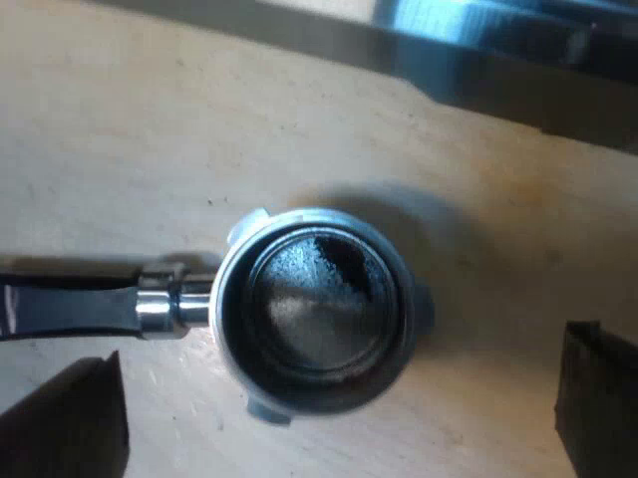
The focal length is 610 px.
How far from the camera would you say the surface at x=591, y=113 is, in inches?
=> Roughly 7.0 in.
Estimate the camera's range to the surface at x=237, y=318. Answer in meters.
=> It's roughly 0.187 m from the lens.
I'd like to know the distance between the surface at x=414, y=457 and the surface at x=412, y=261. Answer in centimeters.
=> Straight line: 6.7 cm.
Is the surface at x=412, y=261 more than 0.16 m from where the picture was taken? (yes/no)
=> yes
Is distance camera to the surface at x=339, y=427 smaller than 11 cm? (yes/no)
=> no
